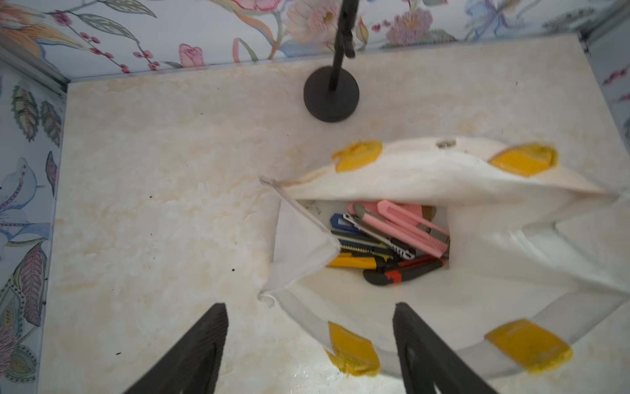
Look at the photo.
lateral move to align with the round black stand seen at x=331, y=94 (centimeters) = right 3.8
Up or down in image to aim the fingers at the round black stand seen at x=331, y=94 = up
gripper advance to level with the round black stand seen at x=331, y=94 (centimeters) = 40.1
